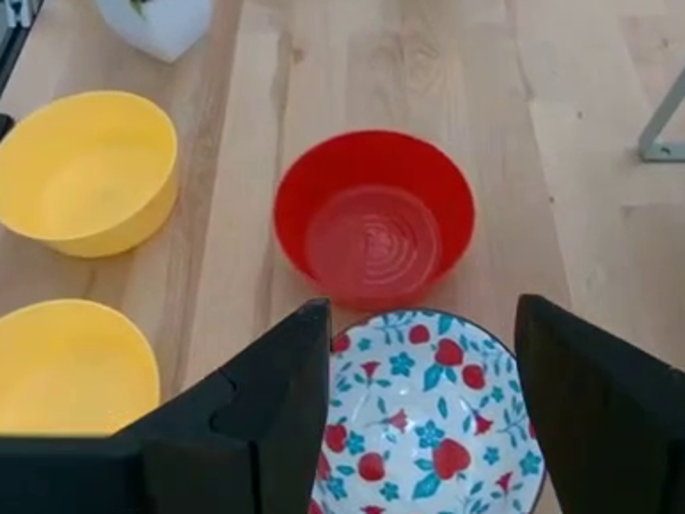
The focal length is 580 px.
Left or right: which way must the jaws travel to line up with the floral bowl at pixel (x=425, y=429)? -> Right
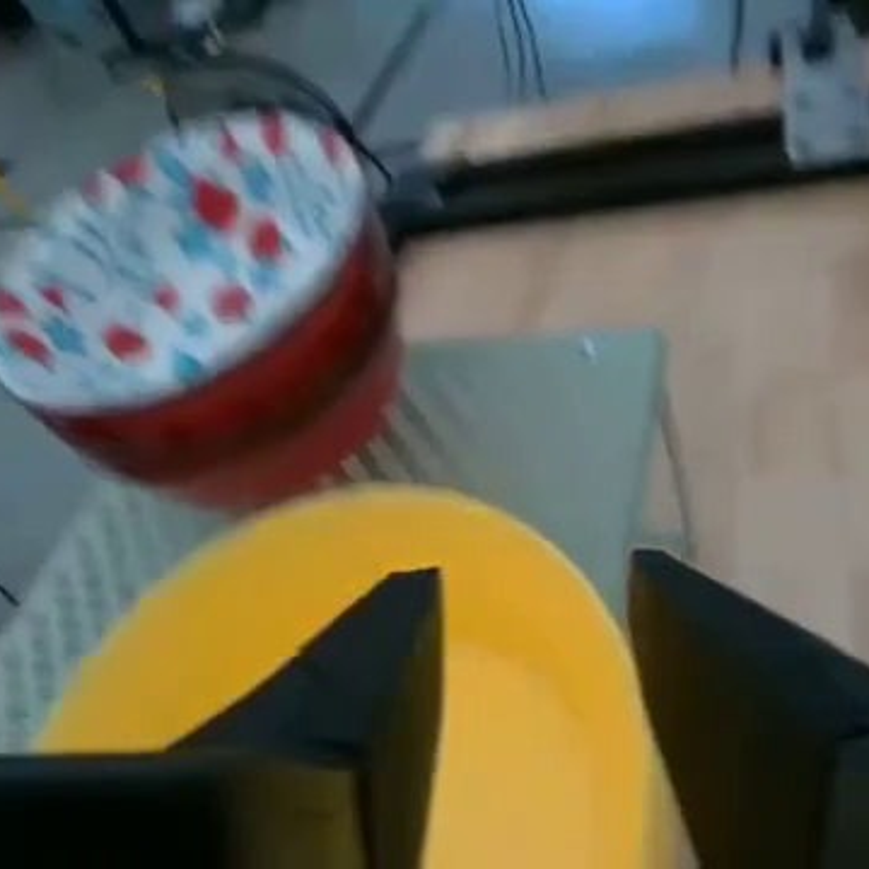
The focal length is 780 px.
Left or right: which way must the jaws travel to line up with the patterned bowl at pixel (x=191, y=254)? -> Left
